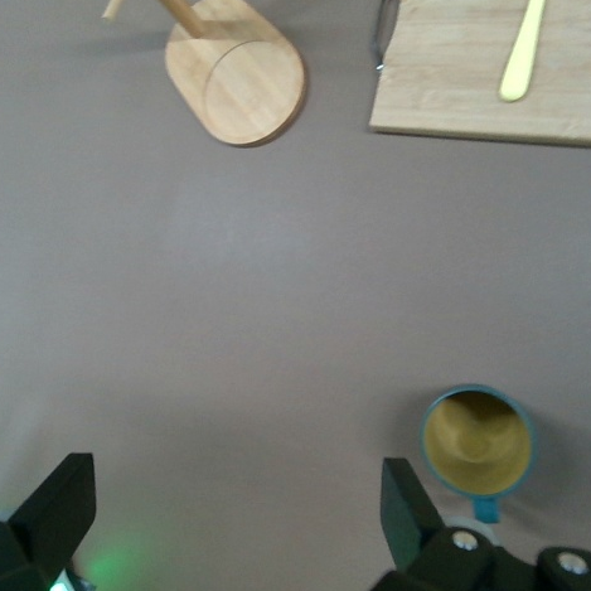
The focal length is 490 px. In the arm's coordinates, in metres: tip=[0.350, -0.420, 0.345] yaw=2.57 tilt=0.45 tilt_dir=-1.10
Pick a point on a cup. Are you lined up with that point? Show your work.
Cup: at (476, 432)
Where the gripper would land: (396, 402)
Error right in the picture ≈ 0.074 m
Error up in the picture ≈ -0.028 m
Picture right, in the arm's axes = (cos(yaw), sin(yaw)) = (cos(2.57), sin(2.57)) = (-0.841, 0.541)
Picture up, in the arm's axes = (-sin(yaw), cos(yaw)) = (-0.541, -0.841)
Move = error right × picture right + error up × picture up = 0.074 × (-0.841, 0.541) + (-0.028) × (-0.541, -0.841) = (-0.047, 0.064) m
Target = tip + move = (0.350, -0.420) + (-0.047, 0.064) = (0.303, -0.356) m
Length of the move = √((-0.047)² + 0.064²) = 0.079 m
Lined up (within 0.02 m)? 0.079 ≥ 0.02, so no
